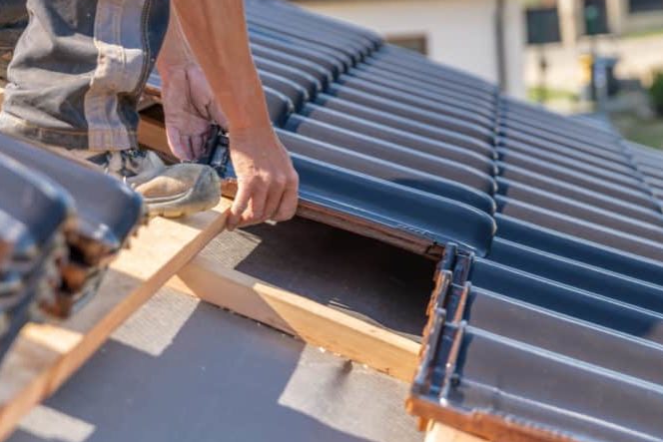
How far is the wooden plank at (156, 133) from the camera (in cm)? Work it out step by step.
Opposite edges: (141, 116), (170, 154)
Real size ~ 11.2 cm
Size in the image = sqrt((170 - 141)**2 + (154 - 116)**2) = 48 px
Focal length ~ 1190 px
Depth = focal length * real size / size in the image = 1190 * 11.2 / 48 = 277.7 cm
